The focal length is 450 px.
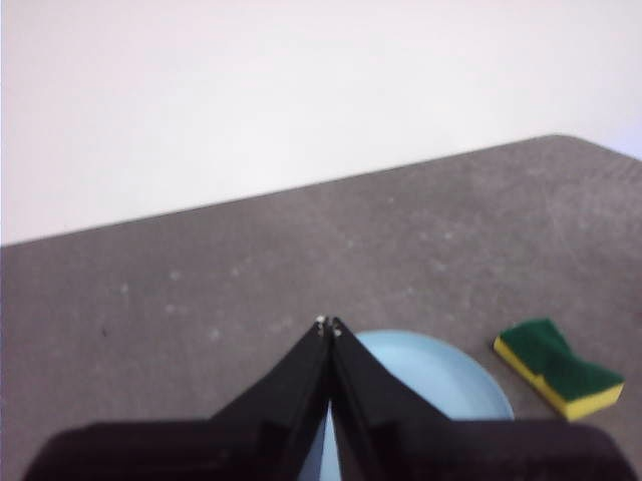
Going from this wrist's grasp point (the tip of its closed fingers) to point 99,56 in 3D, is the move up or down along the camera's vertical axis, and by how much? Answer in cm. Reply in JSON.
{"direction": "up", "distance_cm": 28.7}

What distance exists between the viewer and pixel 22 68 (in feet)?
1.999

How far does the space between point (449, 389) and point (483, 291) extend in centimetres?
19.0

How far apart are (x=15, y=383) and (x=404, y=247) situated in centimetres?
52.0

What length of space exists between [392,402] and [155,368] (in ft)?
1.550

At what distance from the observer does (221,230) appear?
0.747 metres

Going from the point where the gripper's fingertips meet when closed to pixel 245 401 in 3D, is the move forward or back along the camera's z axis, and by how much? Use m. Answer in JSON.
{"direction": "back", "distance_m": 0.047}

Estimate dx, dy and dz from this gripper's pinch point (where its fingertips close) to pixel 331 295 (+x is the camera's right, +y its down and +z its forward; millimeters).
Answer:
(4, 45, 471)

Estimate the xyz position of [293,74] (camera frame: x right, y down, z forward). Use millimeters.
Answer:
(-60, -282, 771)

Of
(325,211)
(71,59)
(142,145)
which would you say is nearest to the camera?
(71,59)

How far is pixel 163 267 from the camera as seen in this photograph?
0.661 metres

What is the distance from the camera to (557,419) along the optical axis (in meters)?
0.443

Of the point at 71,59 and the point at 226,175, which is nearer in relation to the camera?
the point at 71,59

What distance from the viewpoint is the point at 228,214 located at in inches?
31.12

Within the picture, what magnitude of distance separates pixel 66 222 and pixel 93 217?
40 millimetres

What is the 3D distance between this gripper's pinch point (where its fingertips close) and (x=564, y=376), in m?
0.407

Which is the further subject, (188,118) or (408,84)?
(408,84)

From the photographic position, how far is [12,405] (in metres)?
0.458

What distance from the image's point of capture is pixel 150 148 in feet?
2.407

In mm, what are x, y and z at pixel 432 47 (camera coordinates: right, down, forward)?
(194, -363, 855)

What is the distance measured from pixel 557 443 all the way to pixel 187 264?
0.655 m

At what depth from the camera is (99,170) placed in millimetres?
717

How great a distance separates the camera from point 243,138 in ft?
2.591

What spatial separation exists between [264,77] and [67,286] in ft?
1.424

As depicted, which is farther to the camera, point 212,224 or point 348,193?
point 348,193

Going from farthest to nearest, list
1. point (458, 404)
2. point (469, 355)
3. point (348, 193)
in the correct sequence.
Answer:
point (348, 193)
point (469, 355)
point (458, 404)

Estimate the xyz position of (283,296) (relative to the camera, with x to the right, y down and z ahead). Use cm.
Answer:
(-6.0, 7.2, 60.2)
